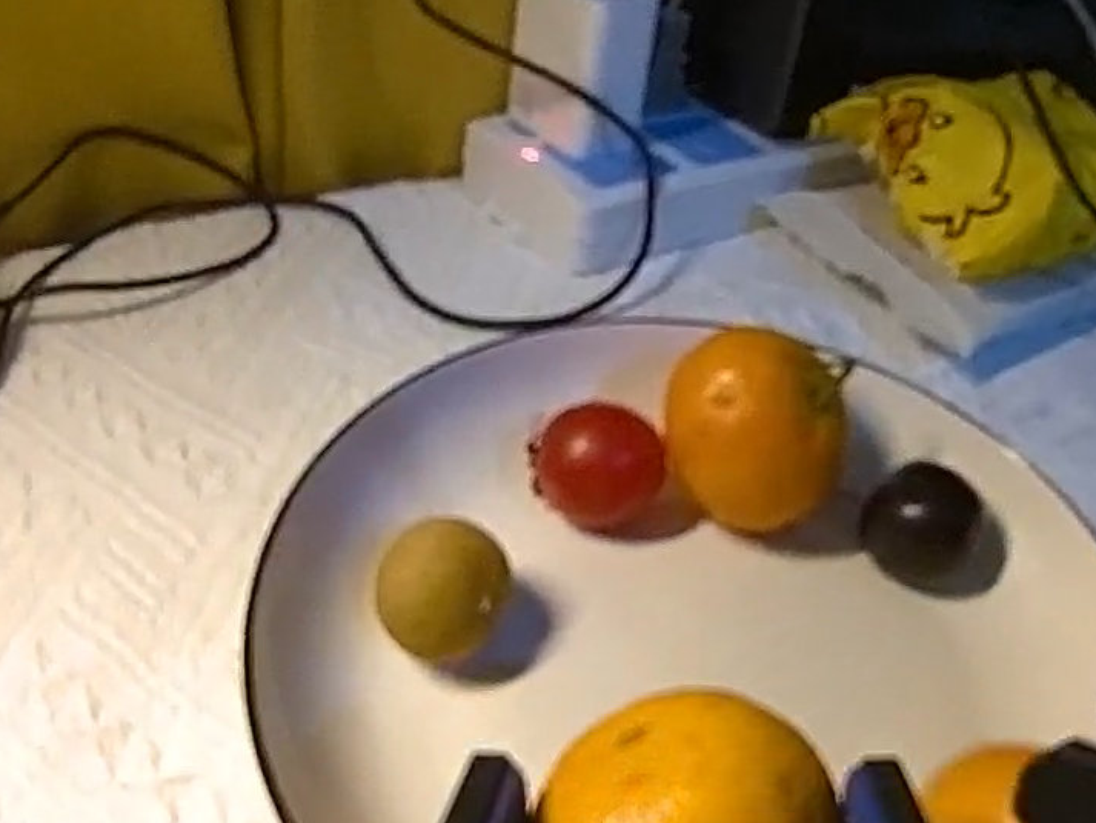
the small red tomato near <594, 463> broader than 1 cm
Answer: yes
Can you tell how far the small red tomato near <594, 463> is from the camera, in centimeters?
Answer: about 19.3 cm
